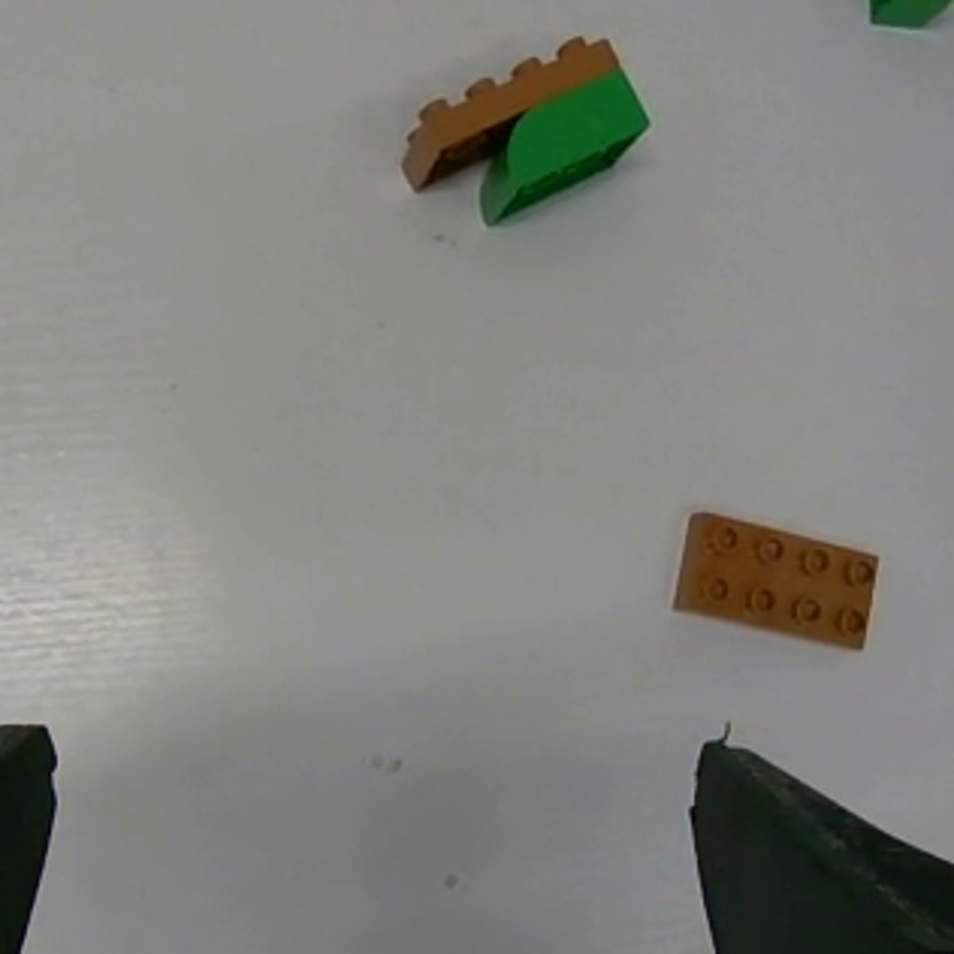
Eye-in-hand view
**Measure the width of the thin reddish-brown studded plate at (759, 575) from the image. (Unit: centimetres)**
Looks like 3.1 cm.

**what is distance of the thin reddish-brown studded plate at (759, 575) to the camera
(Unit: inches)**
I'd say 14.7 in.

